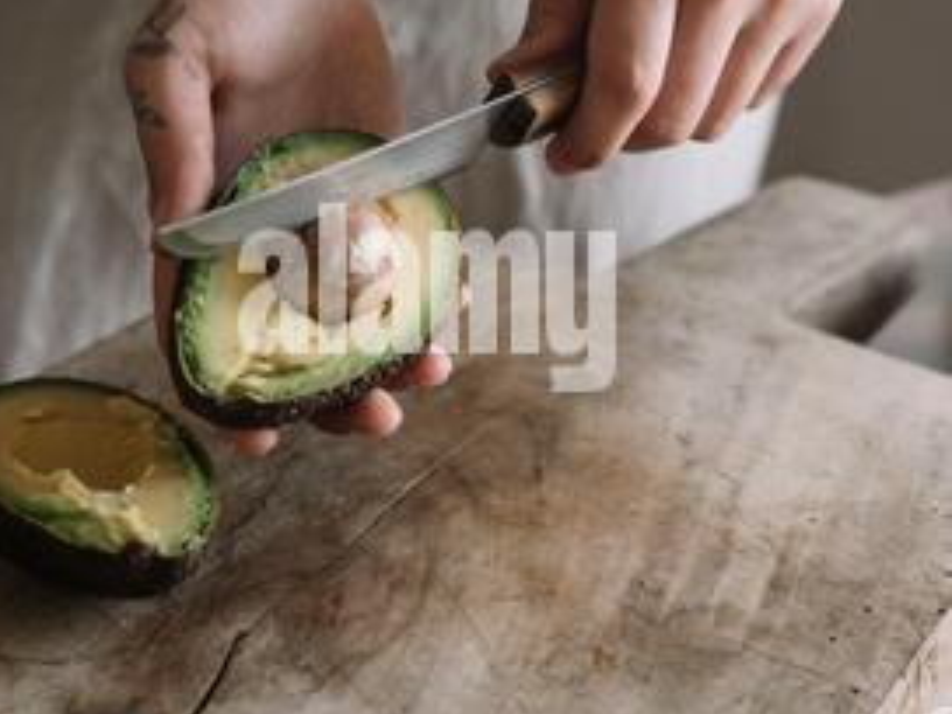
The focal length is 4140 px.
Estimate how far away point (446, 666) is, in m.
1.33
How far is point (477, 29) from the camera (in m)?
1.73
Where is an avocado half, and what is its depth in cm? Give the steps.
Position in the image: (292, 337)
Endpoints: (183, 400), (446, 197)
Span in the image = sqrt((446 - 183)^2 + (400 - 197)^2) = 332 px
True span ≈ 11.1 cm
Depth = focal length * true span / span in the image = 4140 * 11.1 / 332 = 138.4 cm
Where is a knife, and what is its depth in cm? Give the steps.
Position in the image: (390, 162)
Endpoints: (166, 250), (579, 85)
Span in the image = sqrt((579 - 166)^2 + (250 - 85)^2) = 445 px
True span ≈ 14.8 cm
Depth = focal length * true span / span in the image = 4140 * 14.8 / 445 = 137.7 cm
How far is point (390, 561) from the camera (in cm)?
139.2
